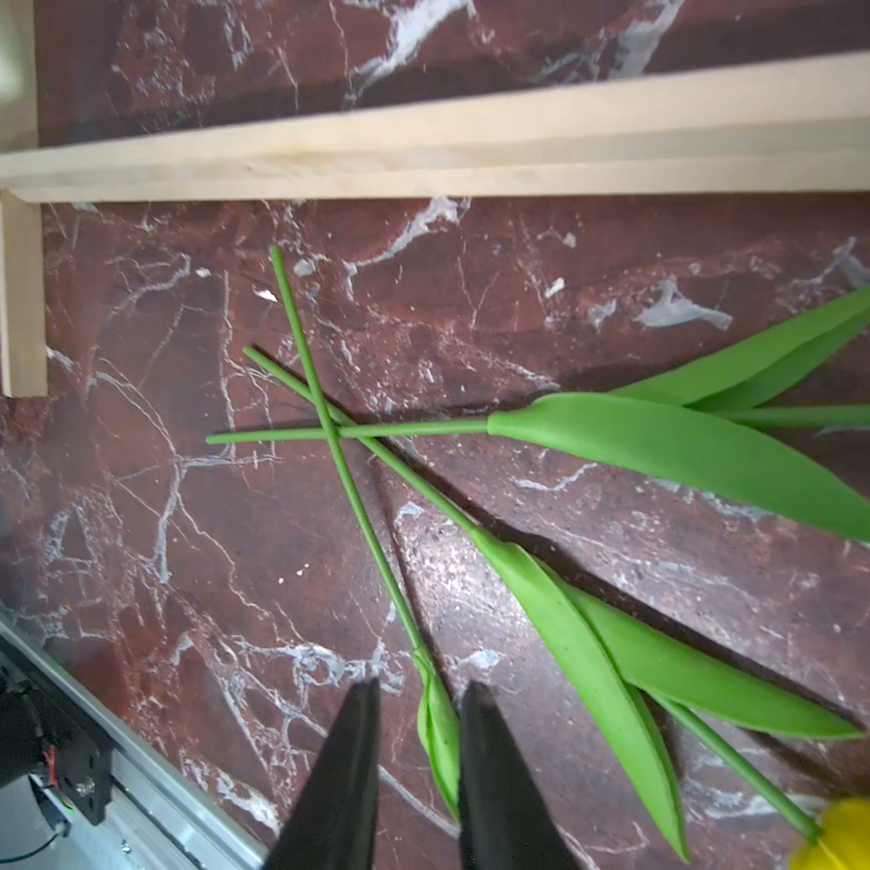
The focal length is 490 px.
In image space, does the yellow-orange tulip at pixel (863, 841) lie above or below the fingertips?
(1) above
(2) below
2
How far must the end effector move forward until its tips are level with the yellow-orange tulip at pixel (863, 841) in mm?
6 millimetres
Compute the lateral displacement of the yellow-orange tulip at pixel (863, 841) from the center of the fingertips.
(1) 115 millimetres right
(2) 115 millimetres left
1
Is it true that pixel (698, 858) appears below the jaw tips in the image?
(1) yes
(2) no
1
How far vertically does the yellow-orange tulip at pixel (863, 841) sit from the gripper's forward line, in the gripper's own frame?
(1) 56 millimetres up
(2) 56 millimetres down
2
